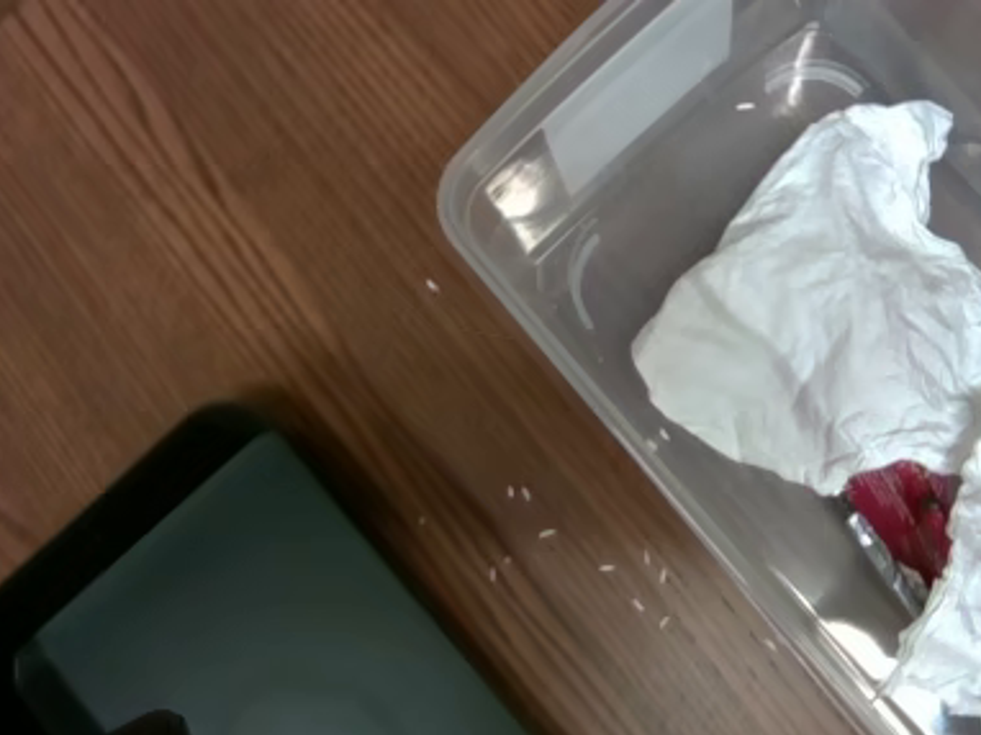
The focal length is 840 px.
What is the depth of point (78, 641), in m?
0.36
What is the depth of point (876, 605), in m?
0.34
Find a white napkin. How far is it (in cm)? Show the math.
Position in the image: (830, 355)
Endpoints: (743, 211), (980, 408)
Size in pixels = sqrt((980 - 743)^2 + (408 - 211)^2) = 308 px
Real size: about 11.4 cm
Depth = focal length * real size / size in pixels = 840 * 11.4 / 308 = 31.1 cm
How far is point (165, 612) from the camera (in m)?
0.36
